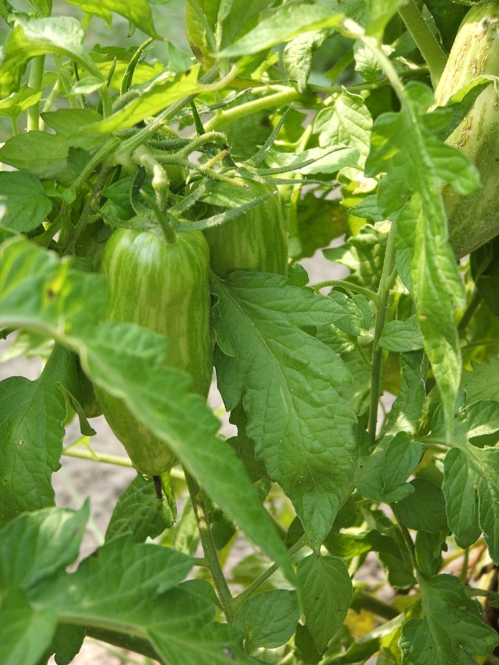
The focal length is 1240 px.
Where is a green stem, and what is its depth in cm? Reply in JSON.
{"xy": [379, 329], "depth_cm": 61.8}
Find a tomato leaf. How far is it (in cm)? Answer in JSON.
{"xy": [324, 595], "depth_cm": 59.8}
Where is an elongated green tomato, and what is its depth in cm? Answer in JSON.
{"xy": [161, 310], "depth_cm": 52.3}
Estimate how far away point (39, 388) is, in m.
0.569
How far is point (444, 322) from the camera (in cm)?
46.4
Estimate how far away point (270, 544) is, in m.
0.430
